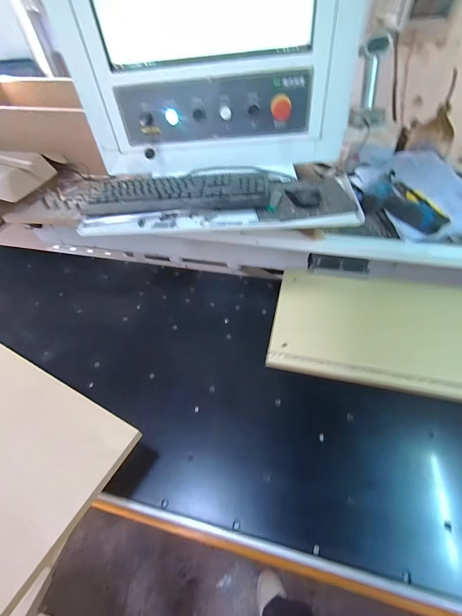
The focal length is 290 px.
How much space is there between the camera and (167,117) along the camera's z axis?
2.310ft

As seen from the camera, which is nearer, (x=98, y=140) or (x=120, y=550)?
(x=98, y=140)

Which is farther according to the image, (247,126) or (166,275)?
(166,275)

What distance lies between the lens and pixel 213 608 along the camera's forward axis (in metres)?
1.071

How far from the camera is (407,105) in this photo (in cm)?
210.5

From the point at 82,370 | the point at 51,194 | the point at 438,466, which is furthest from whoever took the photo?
the point at 51,194

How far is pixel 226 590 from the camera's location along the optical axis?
1102mm

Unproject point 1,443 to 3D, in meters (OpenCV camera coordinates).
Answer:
(-0.408, 0.241, 0.516)

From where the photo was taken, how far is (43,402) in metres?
0.546

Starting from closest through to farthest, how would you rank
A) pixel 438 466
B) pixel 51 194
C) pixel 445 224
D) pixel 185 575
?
pixel 438 466 → pixel 445 224 → pixel 51 194 → pixel 185 575

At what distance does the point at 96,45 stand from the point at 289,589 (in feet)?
5.677

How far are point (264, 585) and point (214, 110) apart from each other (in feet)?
5.111

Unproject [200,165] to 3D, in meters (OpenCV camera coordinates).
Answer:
(-0.084, -0.390, 0.807)

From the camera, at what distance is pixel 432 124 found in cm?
81.8

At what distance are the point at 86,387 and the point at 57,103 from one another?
147.6cm

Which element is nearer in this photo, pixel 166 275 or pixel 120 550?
pixel 166 275

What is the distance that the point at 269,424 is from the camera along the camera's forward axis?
1.915 feet

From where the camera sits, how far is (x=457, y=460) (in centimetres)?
51.8

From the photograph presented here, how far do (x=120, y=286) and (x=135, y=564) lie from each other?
1139mm

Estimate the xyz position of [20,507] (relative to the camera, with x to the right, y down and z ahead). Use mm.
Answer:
(-326, 311, 449)

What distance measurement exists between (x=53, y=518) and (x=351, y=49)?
1037 millimetres

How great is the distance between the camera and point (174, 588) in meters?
1.112

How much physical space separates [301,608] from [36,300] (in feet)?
3.170
